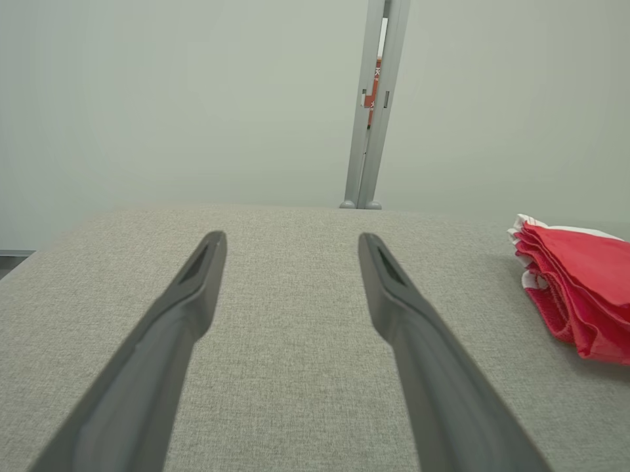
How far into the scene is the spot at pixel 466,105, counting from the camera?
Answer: 71.7 cm
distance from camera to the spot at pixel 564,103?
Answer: 73.3 cm
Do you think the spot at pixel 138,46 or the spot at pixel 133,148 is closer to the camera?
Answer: the spot at pixel 138,46
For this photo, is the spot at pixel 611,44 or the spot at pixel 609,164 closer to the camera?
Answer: the spot at pixel 611,44
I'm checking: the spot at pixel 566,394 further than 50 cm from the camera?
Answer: no
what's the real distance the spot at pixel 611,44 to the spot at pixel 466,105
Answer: 31.5 cm
